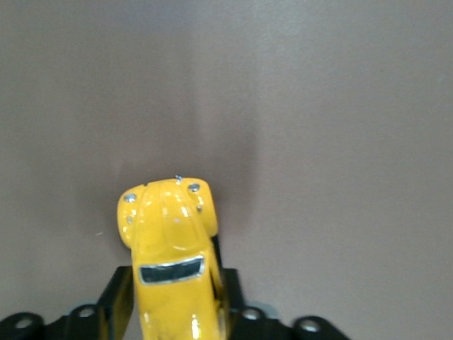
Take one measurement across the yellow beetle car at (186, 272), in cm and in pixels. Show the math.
True span ≈ 3.9 cm
Edges: (134, 283), (218, 267)
Span in the image = √((218 − 134)² + (283 − 267)²) = 86 px
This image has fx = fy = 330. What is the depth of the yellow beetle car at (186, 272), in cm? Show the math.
Depth = focal length × true span ÷ span in the image = 330 × 3.9 ÷ 86 = 15.0 cm
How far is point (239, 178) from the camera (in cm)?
17.3
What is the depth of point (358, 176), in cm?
17.3
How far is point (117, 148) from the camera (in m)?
0.171
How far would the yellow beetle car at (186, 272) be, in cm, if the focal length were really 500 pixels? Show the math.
Depth = focal length × true span ÷ span in the image = 500 × 3.9 ÷ 86 = 22.7 cm
